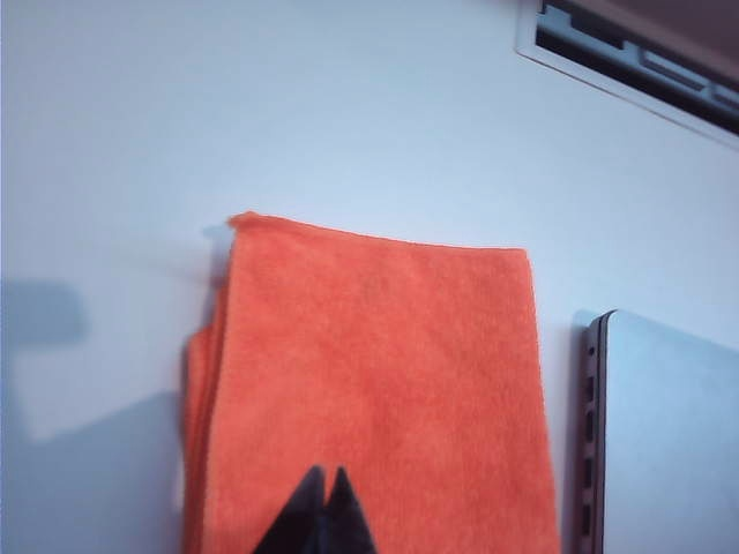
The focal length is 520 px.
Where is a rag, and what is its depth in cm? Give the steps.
Location: (381, 382)
Edges: (370, 237), (370, 526)
Size in pixels = 526 - 237 = 289 px
True size ≈ 12.6 cm
Depth = focal length * true size / size in pixels = 520 * 12.6 / 289 = 22.7 cm
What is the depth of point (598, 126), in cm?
36.8
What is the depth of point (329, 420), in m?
0.221
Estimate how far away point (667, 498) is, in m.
0.250
